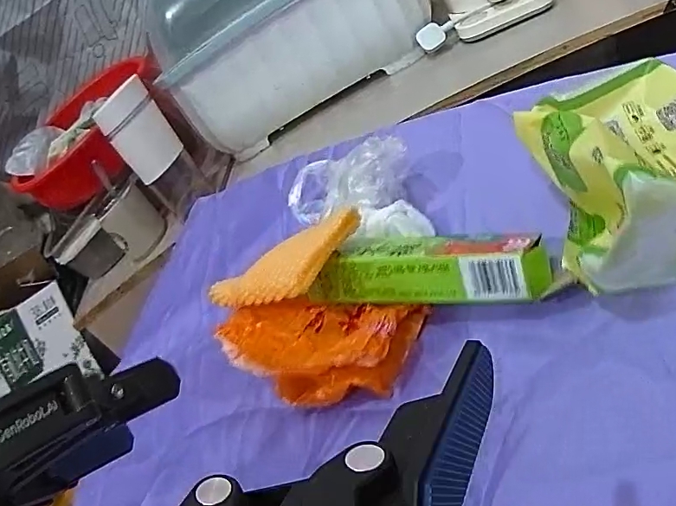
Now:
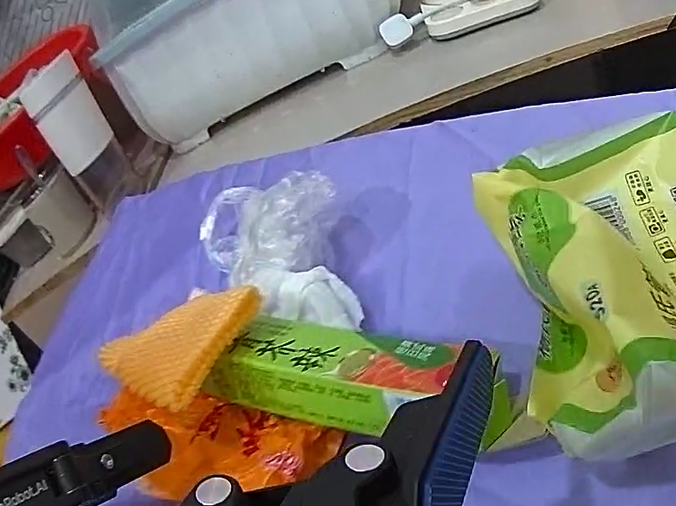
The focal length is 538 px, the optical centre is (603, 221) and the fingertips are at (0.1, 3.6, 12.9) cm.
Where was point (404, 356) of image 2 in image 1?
[472, 240]
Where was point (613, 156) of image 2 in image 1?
[612, 91]
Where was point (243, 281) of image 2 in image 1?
[341, 211]
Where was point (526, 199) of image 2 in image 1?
[552, 119]
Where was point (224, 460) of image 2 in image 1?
[329, 344]
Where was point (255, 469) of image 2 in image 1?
[357, 337]
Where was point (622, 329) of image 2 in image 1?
[627, 192]
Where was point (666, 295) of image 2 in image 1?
[654, 172]
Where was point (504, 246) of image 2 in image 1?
[539, 160]
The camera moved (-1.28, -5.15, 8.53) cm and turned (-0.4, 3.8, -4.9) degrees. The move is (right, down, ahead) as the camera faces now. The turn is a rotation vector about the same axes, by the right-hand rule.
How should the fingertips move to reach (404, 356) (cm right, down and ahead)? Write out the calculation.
Match in image 1: (472, 240)
Lens distortion: too large to triangulate
Estimated depth ≈ 19.6 cm
Right of the camera ≈ -7.8 cm
Down from the camera ≈ 5.3 cm
From the fingertips = (right, down, depth) - fingertips = (-7.8, 5.3, 19.6) - (0.1, 3.6, 12.9) = (-7.9, 1.7, 6.7) cm
Between the fingers? no
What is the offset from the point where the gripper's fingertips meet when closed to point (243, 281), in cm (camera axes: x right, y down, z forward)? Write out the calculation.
Match in image 1: (341, 211)
Lens distortion: too large to triangulate
Estimated depth ≈ 25.2 cm
Right of the camera ≈ -20.2 cm
Down from the camera ≈ 3.4 cm
From the fingertips = (right, down, depth) - fingertips = (-20.2, 3.4, 25.2) - (0.1, 3.6, 12.9) = (-20.3, -0.2, 12.3) cm
Between the fingers? no
